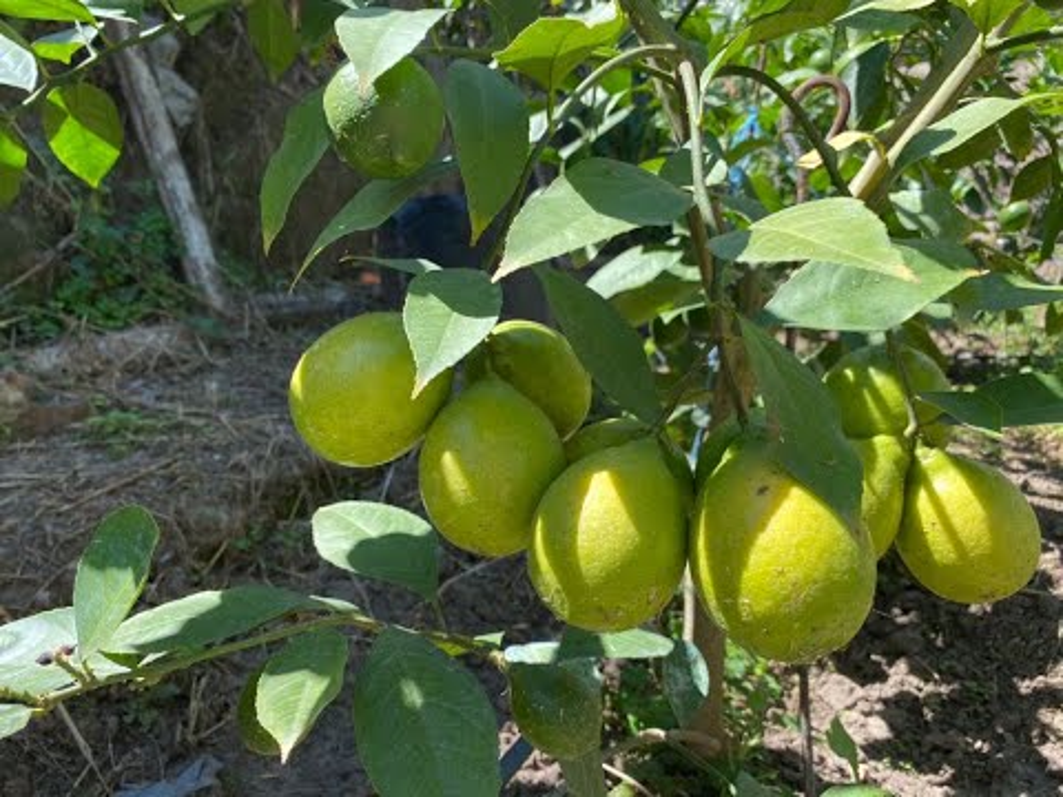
Question: open gripper how much for the unripe green lemon at (778, 559)? A rough figure will do. Spell it out.
Answer: Six centimetres.

Question: How long does the cluster of lemons measure from end to end? A rough figure will do. Spell it out.
Answer: Thirty centimetres.

Question: What's the camera's distance to the cluster of lemons? A rough figure will do. Spell it out.
Answer: Fifty-seven centimetres.

Question: Distance of the green leaf at (855, 288) from the lens? A rough figure will do. Spell it out.
Answer: Fifty-eight centimetres.

